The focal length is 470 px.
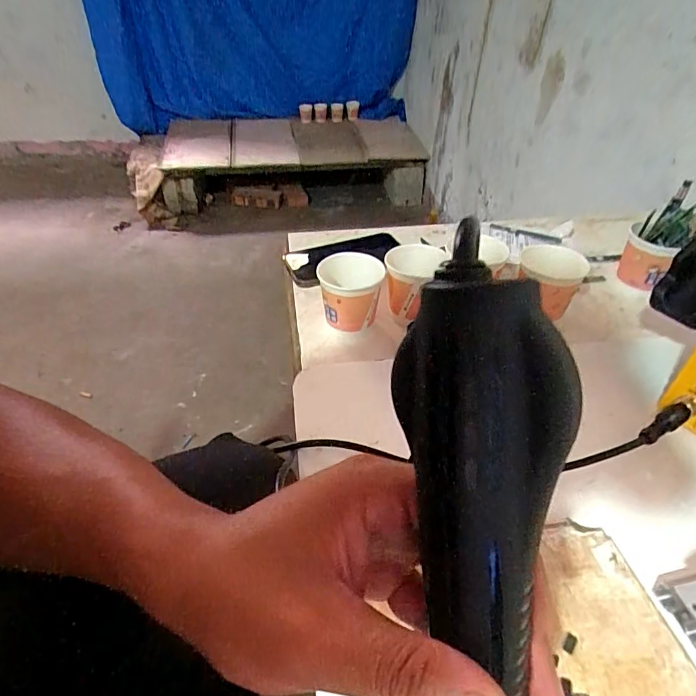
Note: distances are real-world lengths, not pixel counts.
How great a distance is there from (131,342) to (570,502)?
5.050 feet

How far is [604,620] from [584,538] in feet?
0.169

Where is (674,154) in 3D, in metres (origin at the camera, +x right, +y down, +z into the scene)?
(0.585, -0.347, 0.842)

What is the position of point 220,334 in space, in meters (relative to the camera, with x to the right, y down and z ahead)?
(-0.417, -0.045, 1.540)

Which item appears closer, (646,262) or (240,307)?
(646,262)

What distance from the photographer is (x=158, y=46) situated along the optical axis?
197.2 centimetres

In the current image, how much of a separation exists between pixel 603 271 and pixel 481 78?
1.350 m

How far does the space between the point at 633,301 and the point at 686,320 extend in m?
0.178

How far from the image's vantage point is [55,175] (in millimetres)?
2367

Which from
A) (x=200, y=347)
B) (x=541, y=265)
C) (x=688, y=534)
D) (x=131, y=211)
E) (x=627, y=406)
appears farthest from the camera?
(x=131, y=211)

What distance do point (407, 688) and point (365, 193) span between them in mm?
2439

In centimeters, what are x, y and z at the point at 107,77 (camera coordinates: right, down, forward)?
(-115.0, -129.4, 224.9)

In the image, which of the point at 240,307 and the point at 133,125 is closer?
the point at 240,307

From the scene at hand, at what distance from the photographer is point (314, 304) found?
1.844 ft

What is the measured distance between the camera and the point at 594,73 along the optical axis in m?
1.074

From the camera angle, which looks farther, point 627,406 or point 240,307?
point 240,307

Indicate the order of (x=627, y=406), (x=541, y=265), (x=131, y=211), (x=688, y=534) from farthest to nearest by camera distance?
(x=131, y=211) → (x=541, y=265) → (x=627, y=406) → (x=688, y=534)

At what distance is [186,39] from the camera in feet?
5.928

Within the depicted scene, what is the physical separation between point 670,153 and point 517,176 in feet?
2.163

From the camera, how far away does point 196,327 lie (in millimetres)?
1580

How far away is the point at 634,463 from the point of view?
39.1 cm

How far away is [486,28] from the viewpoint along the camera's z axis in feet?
5.279

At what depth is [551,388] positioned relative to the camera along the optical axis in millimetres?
129
